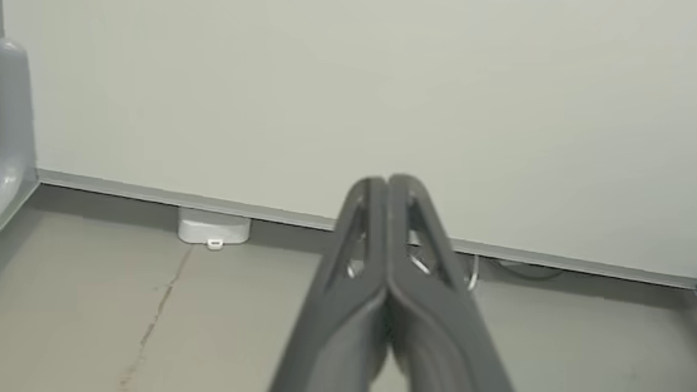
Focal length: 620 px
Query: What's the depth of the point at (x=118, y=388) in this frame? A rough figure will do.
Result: About 65 centimetres.
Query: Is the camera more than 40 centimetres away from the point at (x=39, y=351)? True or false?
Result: True.
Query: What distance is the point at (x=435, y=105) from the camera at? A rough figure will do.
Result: About 70 centimetres.
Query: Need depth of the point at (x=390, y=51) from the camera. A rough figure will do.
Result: About 67 centimetres.
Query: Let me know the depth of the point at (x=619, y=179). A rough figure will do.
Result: About 75 centimetres.
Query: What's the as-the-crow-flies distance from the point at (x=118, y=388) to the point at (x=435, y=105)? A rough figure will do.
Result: About 45 centimetres.
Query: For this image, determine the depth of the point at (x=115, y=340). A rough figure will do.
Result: About 70 centimetres.
